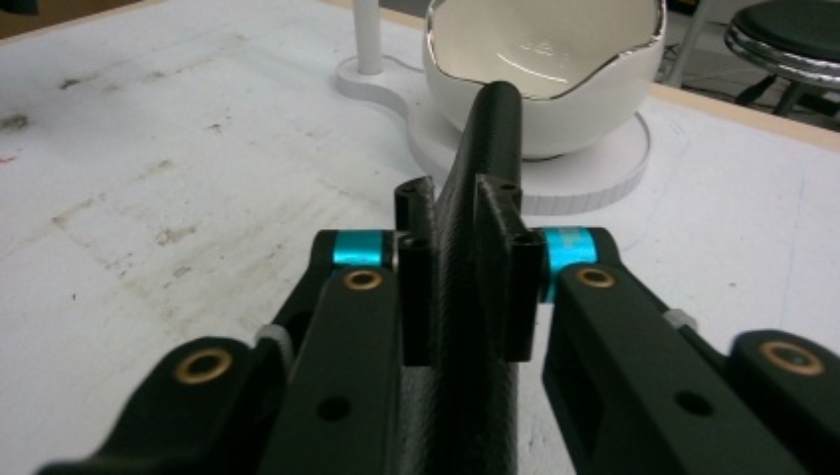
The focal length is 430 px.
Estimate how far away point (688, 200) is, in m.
0.266
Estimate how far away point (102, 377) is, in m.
0.186
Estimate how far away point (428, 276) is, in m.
0.087
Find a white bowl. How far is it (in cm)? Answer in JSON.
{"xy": [545, 68], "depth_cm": 29.5}
